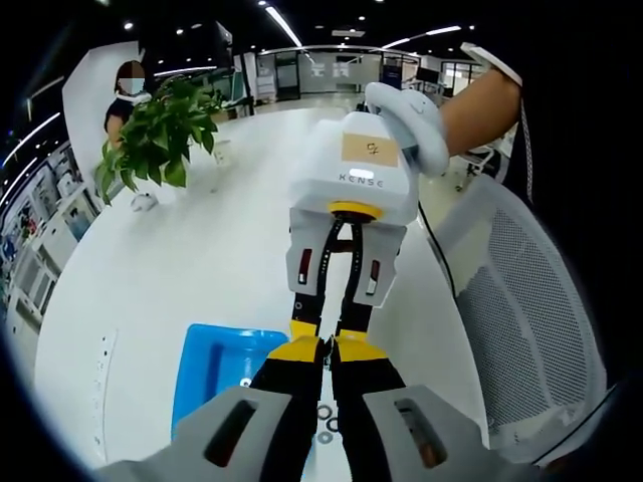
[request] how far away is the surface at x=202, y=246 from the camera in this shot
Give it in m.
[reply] The depth is 0.364 m.
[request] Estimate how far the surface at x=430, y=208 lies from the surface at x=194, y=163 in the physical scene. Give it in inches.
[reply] Somewhere around 68.3 in.
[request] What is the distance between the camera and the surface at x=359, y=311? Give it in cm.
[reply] 15.2 cm or so.
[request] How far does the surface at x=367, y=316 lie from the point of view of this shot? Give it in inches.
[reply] 6.0 in, roughly.
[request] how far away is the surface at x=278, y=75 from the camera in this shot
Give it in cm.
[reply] 435.2 cm, roughly.
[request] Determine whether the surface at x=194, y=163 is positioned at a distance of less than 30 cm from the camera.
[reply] No.
